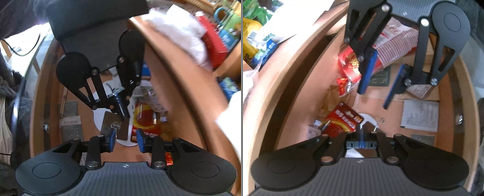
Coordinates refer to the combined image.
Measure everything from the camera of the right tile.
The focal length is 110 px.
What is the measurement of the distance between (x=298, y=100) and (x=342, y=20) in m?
0.358

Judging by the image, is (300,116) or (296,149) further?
(300,116)

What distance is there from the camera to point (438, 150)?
56 mm

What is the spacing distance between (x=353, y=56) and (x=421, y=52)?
7.72 inches

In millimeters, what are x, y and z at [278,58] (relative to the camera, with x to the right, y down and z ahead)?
(-83, -41, 85)

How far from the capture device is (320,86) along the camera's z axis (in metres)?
0.286

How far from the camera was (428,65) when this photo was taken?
0.236m

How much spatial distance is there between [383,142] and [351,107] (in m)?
0.185

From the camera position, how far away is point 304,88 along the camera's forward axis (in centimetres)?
23.5

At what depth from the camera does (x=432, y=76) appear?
0.087 metres

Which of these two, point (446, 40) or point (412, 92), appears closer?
point (446, 40)

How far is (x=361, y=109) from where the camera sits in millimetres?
251

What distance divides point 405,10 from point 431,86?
0.183 metres

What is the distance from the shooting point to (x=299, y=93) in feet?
0.738

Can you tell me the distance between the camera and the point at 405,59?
0.261m

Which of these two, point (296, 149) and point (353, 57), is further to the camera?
point (353, 57)

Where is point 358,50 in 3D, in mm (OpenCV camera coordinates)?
(-2, -53, 114)
